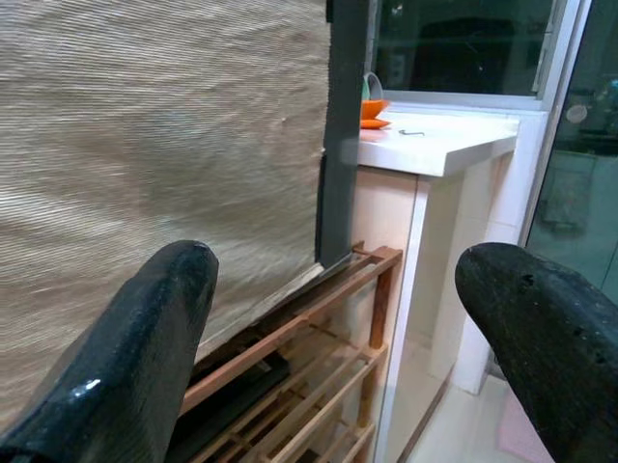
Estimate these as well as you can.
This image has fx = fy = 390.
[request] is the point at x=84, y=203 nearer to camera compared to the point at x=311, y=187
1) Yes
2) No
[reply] 1) Yes
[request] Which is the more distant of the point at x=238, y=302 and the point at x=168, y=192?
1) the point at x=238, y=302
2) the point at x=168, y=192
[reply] 1) the point at x=238, y=302
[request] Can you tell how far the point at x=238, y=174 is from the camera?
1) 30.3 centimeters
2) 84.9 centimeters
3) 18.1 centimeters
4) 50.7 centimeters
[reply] 1) 30.3 centimeters
